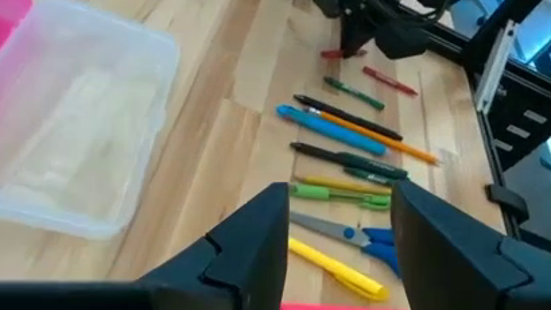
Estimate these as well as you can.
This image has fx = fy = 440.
**which way would the blue-handled scissors at (371, 237) have to go, left or right, to be in the middle of the frame horizontally?**
left

**Is 95 cm forward too short, in the sense that the gripper's fingertips would stop short of the black pen at (305, 100)? (Y/N)**
N

**The blue-handled scissors at (371, 237) remains still. In the picture, must the black pen at (305, 100) travel down or up to get to it?**
down

